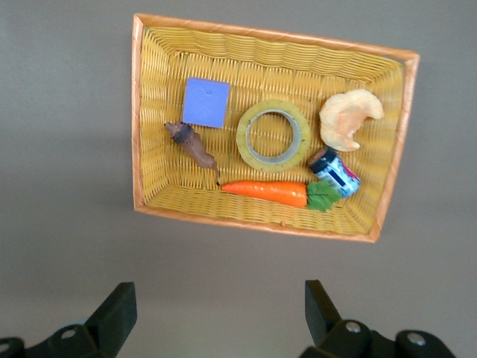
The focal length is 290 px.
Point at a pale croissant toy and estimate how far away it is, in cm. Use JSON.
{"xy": [345, 111], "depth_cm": 41.7}
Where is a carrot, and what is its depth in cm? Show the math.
Pixel: (288, 193)
Opposite edges: (224, 184), (306, 196)
Size in the image = √((306 − 224)² + (196 − 184)²) = 83 px
Real size ≈ 13.6 cm
Depth = focal length × real size / size in the image = 290 × 13.6 / 83 = 47.5 cm
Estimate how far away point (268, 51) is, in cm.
41.1
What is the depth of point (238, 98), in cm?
46.0
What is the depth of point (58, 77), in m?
0.46
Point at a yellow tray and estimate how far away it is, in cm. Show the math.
Pixel: (302, 70)
Opposite edges: (132, 113), (402, 148)
Size in the image = √((402 − 132)² + (148 − 113)²) = 272 px
Real size ≈ 39.1 cm
Depth = focal length × real size / size in the image = 290 × 39.1 / 272 = 41.7 cm
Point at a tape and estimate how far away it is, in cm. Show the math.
Pixel: (284, 162)
Opposite edges: (236, 135), (310, 135)
Size in the image = 310 − 236 = 74 px
Real size ≈ 11.0 cm
Depth = focal length × real size / size in the image = 290 × 11.0 / 74 = 43.1 cm
